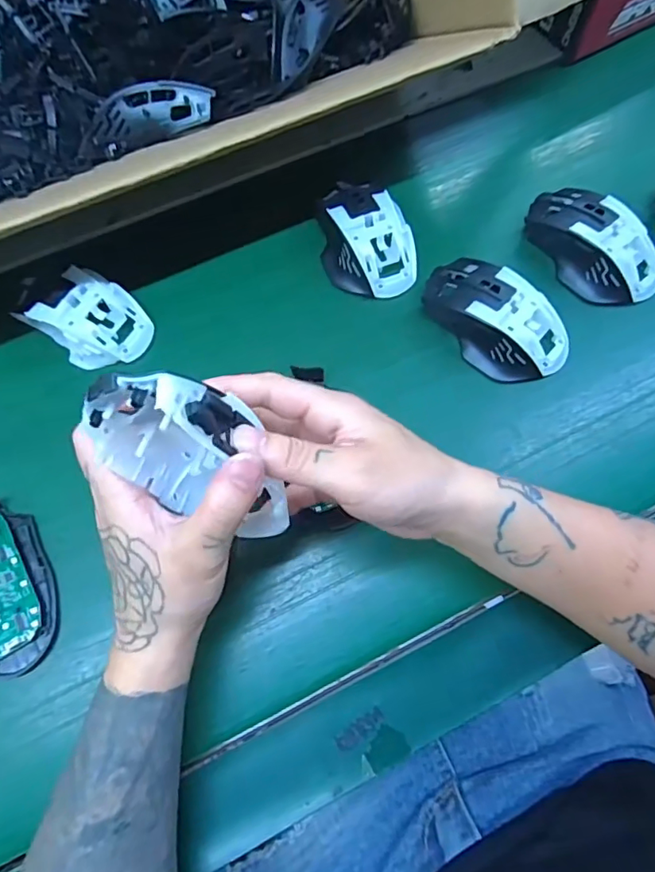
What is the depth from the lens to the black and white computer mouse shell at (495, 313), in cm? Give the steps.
Edges: (450, 263), (546, 377)
Actual size parallel to the image plane: about 11.1 cm
Size in pixels = sqrt((546 - 450)^2 + (377 - 263)^2) = 149 px
Focal length: about 520 px
Depth = focal length * actual size / size in pixels = 520 * 11.1 / 149 = 38.7 cm
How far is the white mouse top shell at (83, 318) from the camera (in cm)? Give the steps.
Edges: (30, 279), (134, 362)
Actual size parallel to the image plane: about 10.1 cm
Size in pixels = sqrt((134 - 30)^2 + (362 - 279)^2) = 133 px
Depth = focal length * actual size / size in pixels = 520 * 10.1 / 133 = 39.5 cm
